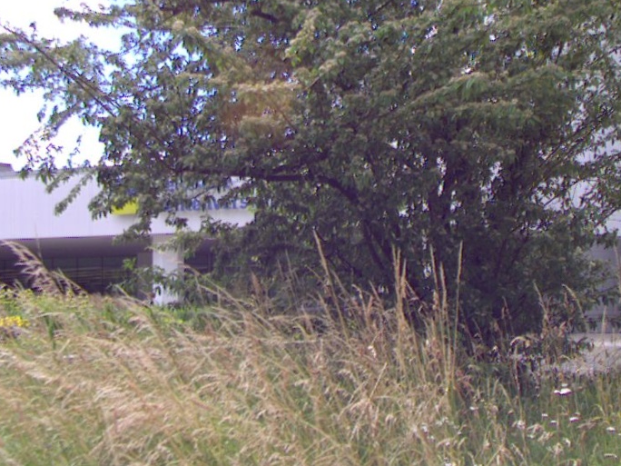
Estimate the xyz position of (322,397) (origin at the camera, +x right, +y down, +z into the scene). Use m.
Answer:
(0.07, 0.93, 5.24)

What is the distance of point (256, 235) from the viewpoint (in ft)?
30.6

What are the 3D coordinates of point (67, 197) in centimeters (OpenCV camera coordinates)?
(-247, -35, 905)

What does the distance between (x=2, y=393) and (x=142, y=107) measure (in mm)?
3141

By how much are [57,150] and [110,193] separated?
61cm

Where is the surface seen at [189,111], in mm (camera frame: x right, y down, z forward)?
(-977, -931, 7242)

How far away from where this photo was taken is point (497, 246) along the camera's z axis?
7788mm

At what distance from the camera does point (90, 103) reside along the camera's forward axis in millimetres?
7207

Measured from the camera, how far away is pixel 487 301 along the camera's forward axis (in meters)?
7.23

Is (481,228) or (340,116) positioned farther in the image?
(481,228)

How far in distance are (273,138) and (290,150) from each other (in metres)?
0.23

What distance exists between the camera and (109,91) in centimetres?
737

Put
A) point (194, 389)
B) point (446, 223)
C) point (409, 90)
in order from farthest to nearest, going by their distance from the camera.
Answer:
point (446, 223)
point (409, 90)
point (194, 389)

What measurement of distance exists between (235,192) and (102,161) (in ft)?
5.42

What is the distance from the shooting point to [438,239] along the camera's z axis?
7.44 meters

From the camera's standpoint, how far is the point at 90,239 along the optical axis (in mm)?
35771

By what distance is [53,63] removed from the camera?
6498 millimetres

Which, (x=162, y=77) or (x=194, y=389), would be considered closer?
(x=194, y=389)

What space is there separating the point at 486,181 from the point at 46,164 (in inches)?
157

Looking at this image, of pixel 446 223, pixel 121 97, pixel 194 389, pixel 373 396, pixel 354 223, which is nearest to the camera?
pixel 194 389

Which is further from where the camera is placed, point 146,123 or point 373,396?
point 146,123

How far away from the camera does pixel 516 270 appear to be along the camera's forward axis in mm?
7952

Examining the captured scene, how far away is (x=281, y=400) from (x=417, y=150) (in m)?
2.37
